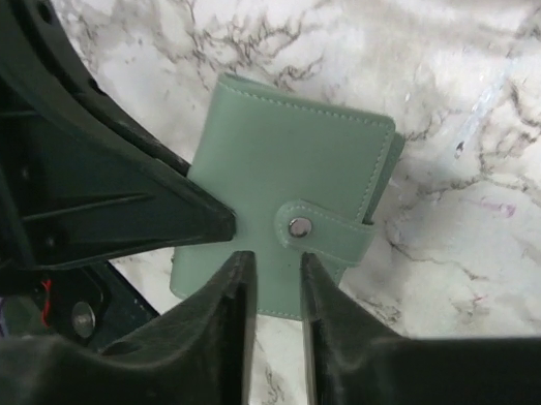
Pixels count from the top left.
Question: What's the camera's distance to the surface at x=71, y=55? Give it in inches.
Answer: 7.3 in

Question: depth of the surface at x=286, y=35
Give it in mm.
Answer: 280 mm

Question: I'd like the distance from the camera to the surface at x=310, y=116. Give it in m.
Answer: 0.171 m

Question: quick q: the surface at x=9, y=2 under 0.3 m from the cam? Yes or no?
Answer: yes

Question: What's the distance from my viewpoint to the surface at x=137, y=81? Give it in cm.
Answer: 35.6 cm

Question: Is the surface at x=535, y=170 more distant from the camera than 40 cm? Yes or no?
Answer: no

